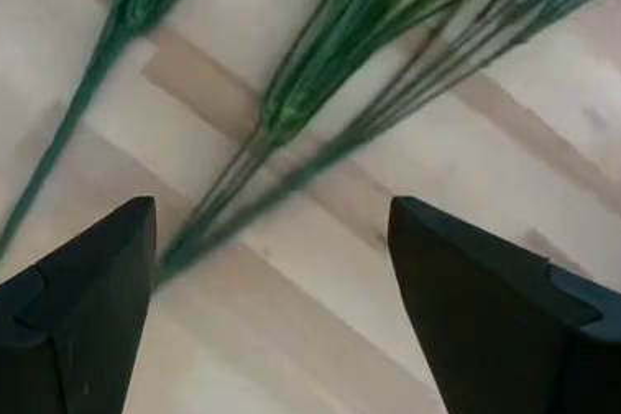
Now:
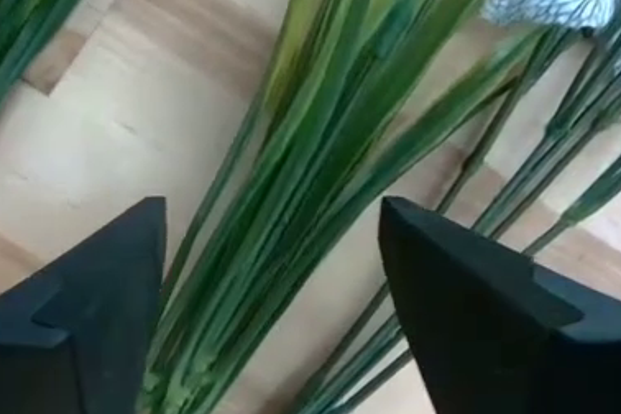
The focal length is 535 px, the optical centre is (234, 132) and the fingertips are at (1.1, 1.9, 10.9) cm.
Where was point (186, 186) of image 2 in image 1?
[289, 27]
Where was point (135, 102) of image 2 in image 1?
out of view
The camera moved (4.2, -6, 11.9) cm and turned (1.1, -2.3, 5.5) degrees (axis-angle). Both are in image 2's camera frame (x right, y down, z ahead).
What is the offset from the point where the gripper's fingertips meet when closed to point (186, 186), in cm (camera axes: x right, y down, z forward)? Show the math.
Same point in image 1: (289, 27)
Lens distortion: small
Without the rotation = (289, 27) rotated by (-1.1, 2.3, -5.5) degrees = (301, 31)
Disparity in y = 31 - 186 = -155 px
Pixels from centre = 31 - 132 = -101 px
Depth = (focal length * move down - pixels from centre * move ahead) / disparity = (535 * (-6) - (-101) * 11.9) / (-155) = (-3210 - (-1201.9)) / (-155) = -2008.1 / (-155) = 13.0 cm
Right of the camera = (x - centre x) * depth / focal length = (186 - 234) * 13.0 / 535 = -1.2 cm
Down from the camera = (y - centre y) * depth / focal length = (186 - 132) * 13.0 / 535 = 1.3 cm
From the fingertips = (right, down, depth) - fingertips = (-1.2, 1.3, 13.0) - (1.1, 1.9, 10.9) = (-2.3, -0.6, 2.1) cm
Between the fingers? no
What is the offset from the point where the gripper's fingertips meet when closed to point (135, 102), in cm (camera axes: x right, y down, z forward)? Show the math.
Same point in image 1: out of view, so can't triangulate
Depth by eye ≈ 13.2 cm
Right of the camera = (x - centre x) * depth / focal length = (135 - 234) * 13.2 / 535 = -2.4 cm
Down from the camera = (y - centre y) * depth / focal length = (102 - 132) * 13.2 / 535 = -0.7 cm
From the fingertips = (right, down, depth) - fingertips = (-2.4, -0.7, 13.2) - (1.1, 1.9, 10.9) = (-3.5, -2.6, 2.3) cm
Between the fingers? no
